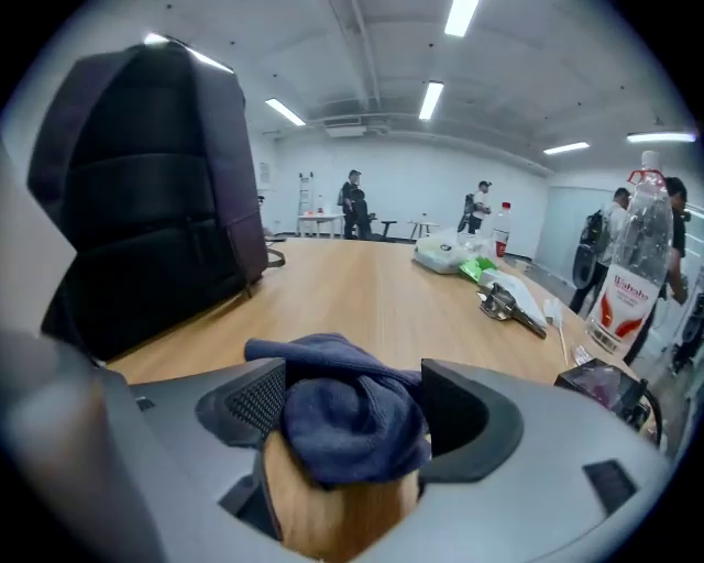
Depth check: is point <441, 313> in front of point <252, 140> from the camera's point of view?
Yes.
Camera distance of point <408, 190> in meters?
3.78
Distance of point <441, 313> relative to point <396, 170> in meters?
4.53
I'd like to know the distance between point <253, 150> and point <416, 308>. (in meters)
5.19
Give me the range from the camera to point <416, 308>. (in meters)
0.27
How far is point <396, 170> from me, looking through this camera in meters?
3.67
i need the depth for point <253, 150>
(in meters)
3.29
Point <441, 278> closer than 0.6 m to the lens?
Yes.
